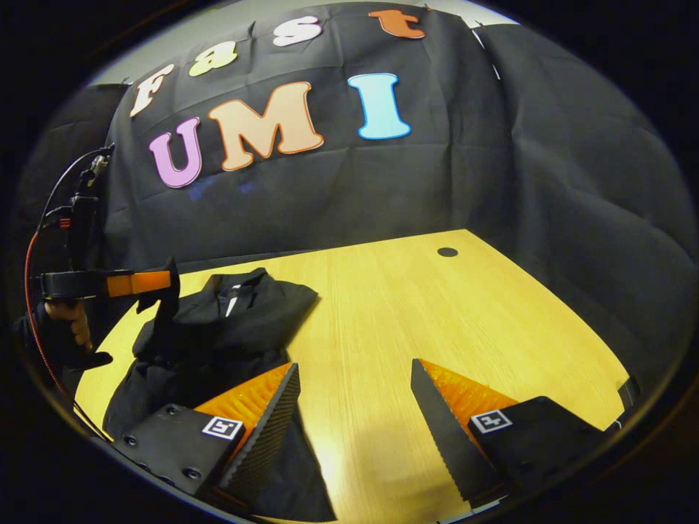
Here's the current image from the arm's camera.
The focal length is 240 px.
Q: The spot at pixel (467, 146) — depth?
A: 0.651 meters.
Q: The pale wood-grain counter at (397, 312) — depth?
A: 0.416 meters.
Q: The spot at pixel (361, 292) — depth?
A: 0.494 meters.
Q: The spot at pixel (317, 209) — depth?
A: 0.785 meters.
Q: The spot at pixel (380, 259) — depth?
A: 0.623 meters.
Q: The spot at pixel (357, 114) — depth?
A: 0.631 meters.
